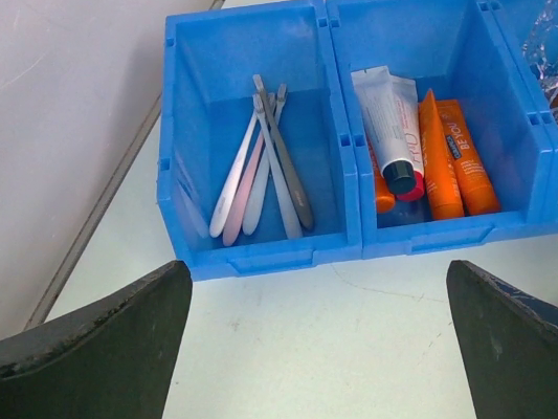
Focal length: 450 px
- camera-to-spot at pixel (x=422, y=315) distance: 0.392 m
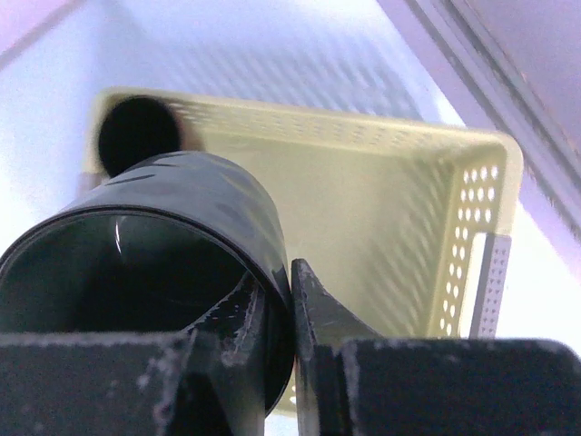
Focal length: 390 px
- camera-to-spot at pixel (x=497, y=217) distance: 0.255 m
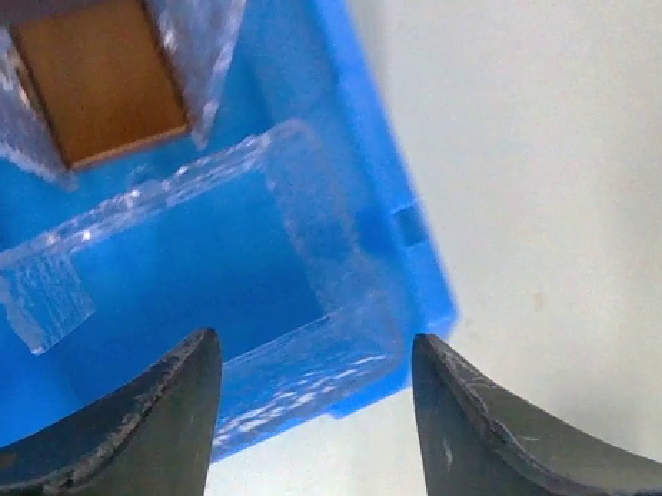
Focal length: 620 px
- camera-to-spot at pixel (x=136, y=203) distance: 0.271 m
